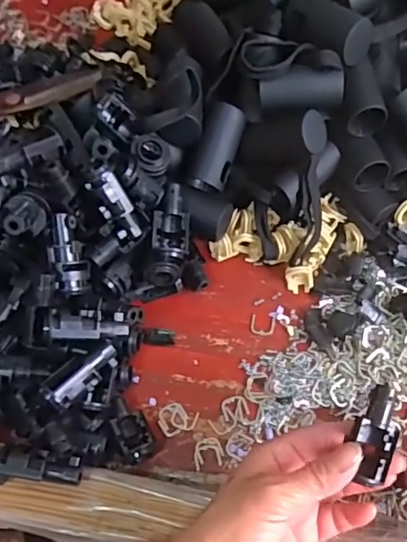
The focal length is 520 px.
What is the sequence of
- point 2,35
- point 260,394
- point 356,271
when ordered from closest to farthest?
point 260,394 < point 356,271 < point 2,35

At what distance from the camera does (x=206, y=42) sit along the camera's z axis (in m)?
0.443

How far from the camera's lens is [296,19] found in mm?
412

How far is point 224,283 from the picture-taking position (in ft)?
1.428

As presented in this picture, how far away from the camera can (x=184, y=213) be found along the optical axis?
1.300ft

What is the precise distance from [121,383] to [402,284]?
0.234 metres

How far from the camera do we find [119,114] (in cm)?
40.5

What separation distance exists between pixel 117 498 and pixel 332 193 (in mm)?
295

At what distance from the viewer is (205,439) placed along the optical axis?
0.372 m

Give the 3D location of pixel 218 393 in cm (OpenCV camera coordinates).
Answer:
(1.2, 9.3, 39.0)

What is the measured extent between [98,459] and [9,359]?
0.298 ft

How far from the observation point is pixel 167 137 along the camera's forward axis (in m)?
0.414

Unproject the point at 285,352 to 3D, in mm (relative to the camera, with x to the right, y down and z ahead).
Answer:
(65, 64, 401)

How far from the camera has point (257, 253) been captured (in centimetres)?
44.4

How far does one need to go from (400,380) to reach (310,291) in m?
0.102

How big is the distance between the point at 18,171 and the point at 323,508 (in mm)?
289

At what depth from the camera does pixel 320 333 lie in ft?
1.320

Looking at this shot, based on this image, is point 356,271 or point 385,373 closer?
point 385,373

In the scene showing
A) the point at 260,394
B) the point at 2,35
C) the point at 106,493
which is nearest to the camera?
the point at 106,493

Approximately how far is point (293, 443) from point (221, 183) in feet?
0.703

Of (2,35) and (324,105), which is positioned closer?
(324,105)

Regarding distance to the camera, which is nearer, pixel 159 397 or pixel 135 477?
pixel 135 477

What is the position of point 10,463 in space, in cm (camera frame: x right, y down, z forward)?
(-12.3, 12.3, 33.4)
